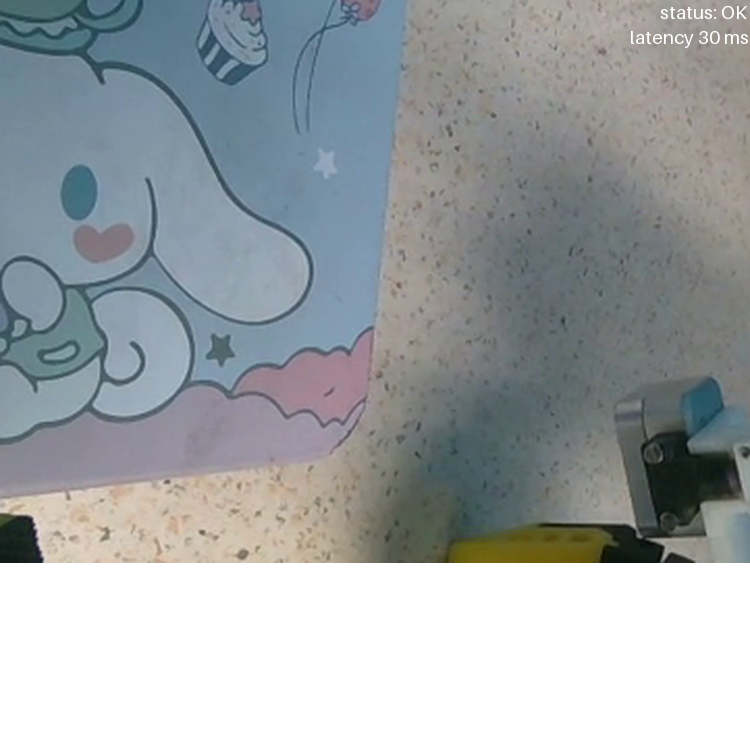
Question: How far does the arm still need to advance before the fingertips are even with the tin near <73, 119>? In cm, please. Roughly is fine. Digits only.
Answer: 5

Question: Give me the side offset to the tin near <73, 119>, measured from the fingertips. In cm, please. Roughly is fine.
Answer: 6 to the left

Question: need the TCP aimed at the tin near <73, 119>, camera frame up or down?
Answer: up

